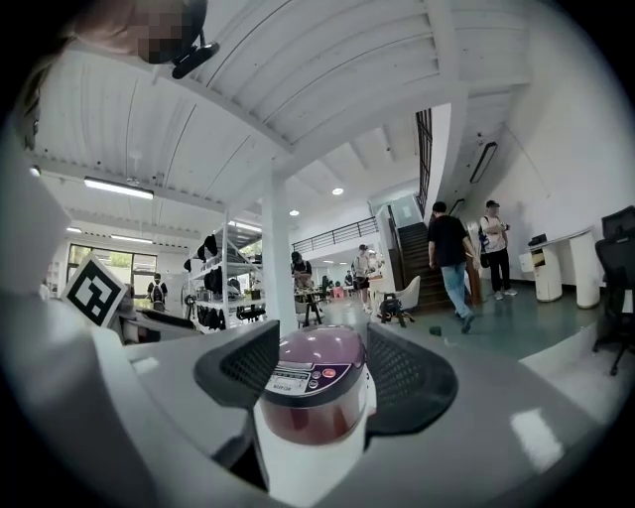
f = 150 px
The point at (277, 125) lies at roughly 136.0 cm from the camera.
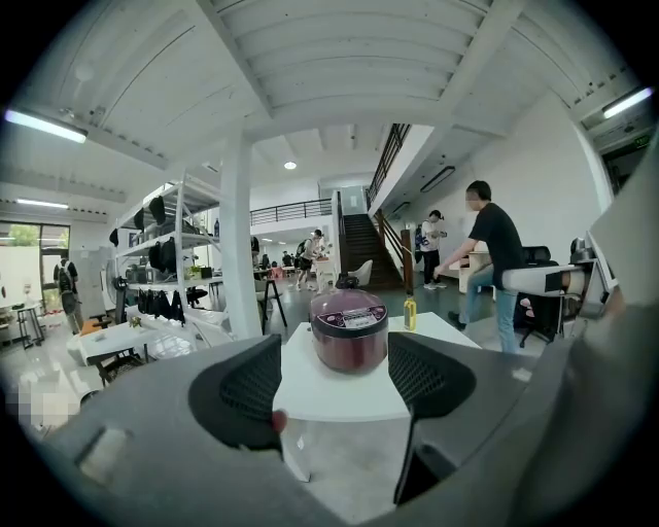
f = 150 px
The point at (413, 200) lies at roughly 442.8 cm from the camera.
